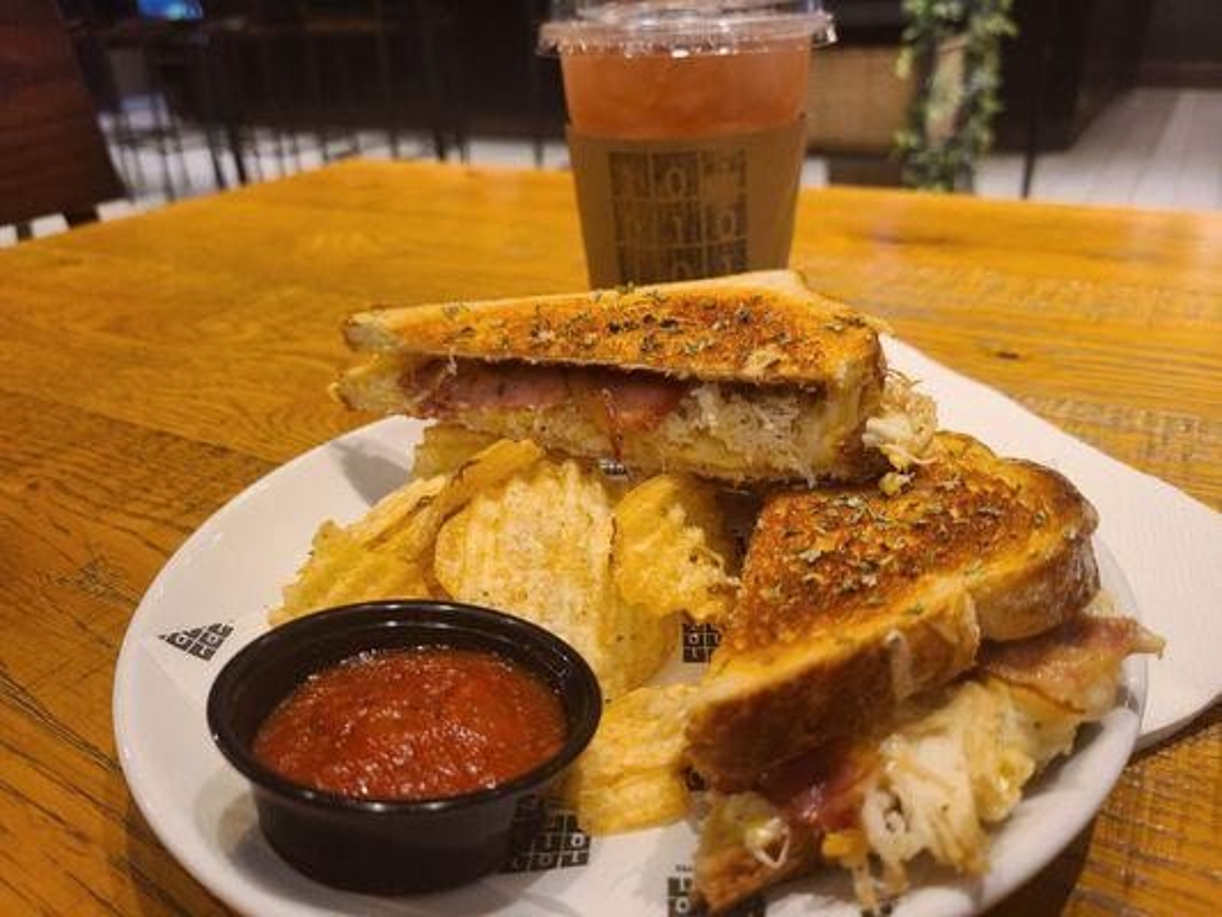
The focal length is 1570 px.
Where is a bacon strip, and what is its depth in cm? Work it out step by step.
Pixel: (544, 393)
Endpoints: (400, 381), (679, 400)
Size in the image = √((679 - 400)² + (400 - 381)²) = 280 px
Real size ≈ 7.0 cm
Distance from the camera = focal length · real size / size in the image = 1570 · 7.0 / 280 = 39.2 cm
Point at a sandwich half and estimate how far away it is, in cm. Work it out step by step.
Pixel: (652, 377)
Endpoints: (349, 345), (931, 404)
Size in the image = √((931 - 349)² + (404 - 345)²) = 585 px
Real size ≈ 14.2 cm
Distance from the camera = focal length · real size / size in the image = 1570 · 14.2 / 585 = 38.1 cm
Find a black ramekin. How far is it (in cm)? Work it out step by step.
Pixel: (393, 821)
Endpoints: (232, 762), (594, 720)
Size in the image = √((594 - 232)² + (762 - 720)²) = 364 px
Real size ≈ 6.6 cm
Distance from the camera = focal length · real size / size in the image = 1570 · 6.6 / 364 = 28.5 cm
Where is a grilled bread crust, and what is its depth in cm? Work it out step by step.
Pixel: (652, 331)
Endpoints: (345, 326), (876, 335)
Size in the image = √((876 - 345)² + (335 - 326)²) = 531 px
Real size ≈ 13.1 cm
Distance from the camera = focal length · real size / size in the image = 1570 · 13.1 / 531 = 38.7 cm
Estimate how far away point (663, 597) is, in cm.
32.4
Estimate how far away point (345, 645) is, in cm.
32.3
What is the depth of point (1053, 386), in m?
0.462
